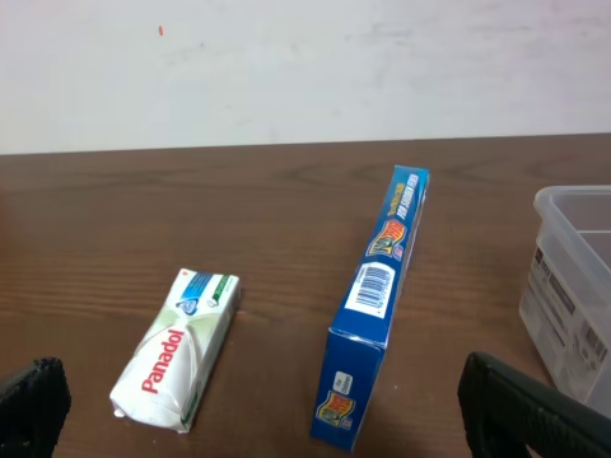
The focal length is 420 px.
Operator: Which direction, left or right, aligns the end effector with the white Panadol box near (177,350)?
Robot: Left
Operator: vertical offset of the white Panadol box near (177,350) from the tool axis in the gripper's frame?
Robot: Down: 121 mm
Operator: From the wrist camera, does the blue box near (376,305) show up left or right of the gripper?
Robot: Right
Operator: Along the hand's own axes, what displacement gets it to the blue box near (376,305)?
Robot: Right: 58 mm, down: 44 mm, forward: 86 mm
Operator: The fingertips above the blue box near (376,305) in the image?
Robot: No
